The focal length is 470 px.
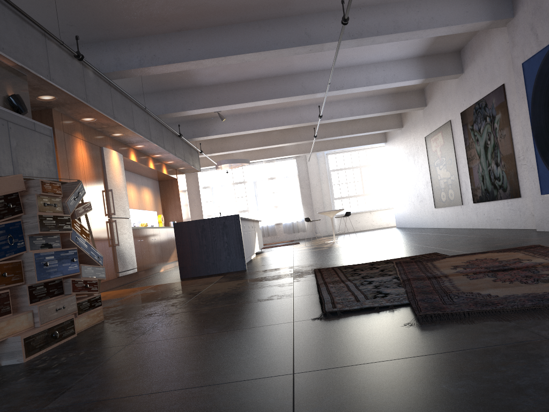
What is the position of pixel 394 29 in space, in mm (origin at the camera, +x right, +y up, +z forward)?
(1606, 3004, 7626)

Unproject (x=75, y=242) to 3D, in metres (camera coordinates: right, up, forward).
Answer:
(-1.90, -0.22, 4.13)

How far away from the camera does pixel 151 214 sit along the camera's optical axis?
1305 cm

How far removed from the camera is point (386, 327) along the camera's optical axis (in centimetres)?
263

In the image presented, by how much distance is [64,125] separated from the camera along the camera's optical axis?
6.93 metres

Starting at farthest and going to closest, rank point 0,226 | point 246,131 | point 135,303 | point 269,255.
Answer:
point 246,131
point 269,255
point 135,303
point 0,226

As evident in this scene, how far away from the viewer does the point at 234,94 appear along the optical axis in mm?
10498

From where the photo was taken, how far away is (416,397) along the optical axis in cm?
160

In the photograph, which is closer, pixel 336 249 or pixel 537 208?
pixel 537 208

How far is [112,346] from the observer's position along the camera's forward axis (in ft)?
10.4

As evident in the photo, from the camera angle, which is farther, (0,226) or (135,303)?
(135,303)

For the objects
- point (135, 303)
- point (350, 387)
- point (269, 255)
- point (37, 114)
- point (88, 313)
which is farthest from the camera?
point (269, 255)

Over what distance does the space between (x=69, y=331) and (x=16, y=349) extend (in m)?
0.64

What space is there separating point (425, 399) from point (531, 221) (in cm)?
783

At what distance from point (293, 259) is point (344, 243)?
3693 mm

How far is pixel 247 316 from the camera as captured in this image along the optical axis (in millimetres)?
3592

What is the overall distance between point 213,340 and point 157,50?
6.05 metres

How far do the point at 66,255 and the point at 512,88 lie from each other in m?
7.78

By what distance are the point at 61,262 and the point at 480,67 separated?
8.77 metres

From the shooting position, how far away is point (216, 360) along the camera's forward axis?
7.99 feet

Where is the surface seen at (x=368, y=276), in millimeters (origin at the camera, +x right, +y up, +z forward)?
(755, -613, 4884)

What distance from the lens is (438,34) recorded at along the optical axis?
7.90 m

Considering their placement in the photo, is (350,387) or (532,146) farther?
(532,146)
